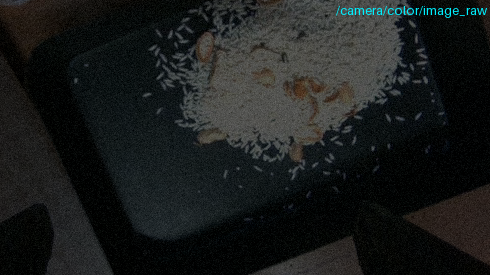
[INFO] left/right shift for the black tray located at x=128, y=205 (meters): 0.052 to the left
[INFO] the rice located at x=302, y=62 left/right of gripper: right
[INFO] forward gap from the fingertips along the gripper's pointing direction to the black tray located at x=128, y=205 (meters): 0.124
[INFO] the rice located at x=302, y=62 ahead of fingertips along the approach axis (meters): 0.154
